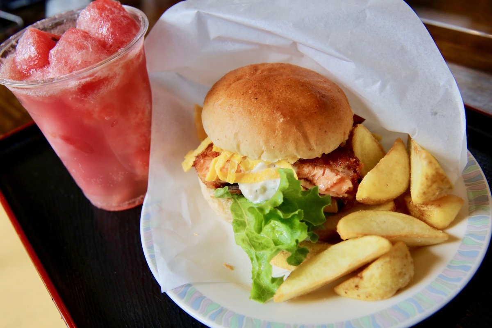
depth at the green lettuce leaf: 292 millimetres
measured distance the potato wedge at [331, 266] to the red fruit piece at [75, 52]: 202 millimetres
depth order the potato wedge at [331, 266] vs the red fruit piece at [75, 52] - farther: The red fruit piece
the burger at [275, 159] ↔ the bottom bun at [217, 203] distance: 58 millimetres
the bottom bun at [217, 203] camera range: 339 millimetres
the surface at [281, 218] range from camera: 288 millimetres
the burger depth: 308 millimetres
